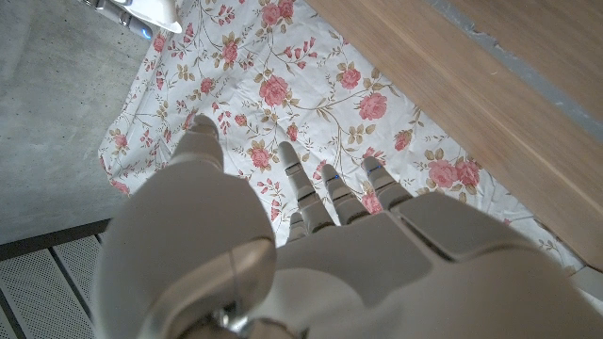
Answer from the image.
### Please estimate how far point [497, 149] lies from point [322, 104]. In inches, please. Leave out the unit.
14.3

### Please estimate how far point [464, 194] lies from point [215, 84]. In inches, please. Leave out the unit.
28.6

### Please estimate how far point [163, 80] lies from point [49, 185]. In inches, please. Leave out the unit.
30.7

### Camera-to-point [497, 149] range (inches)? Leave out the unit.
13.7

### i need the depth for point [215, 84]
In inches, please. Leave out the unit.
26.5

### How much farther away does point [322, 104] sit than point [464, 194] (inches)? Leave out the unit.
4.1

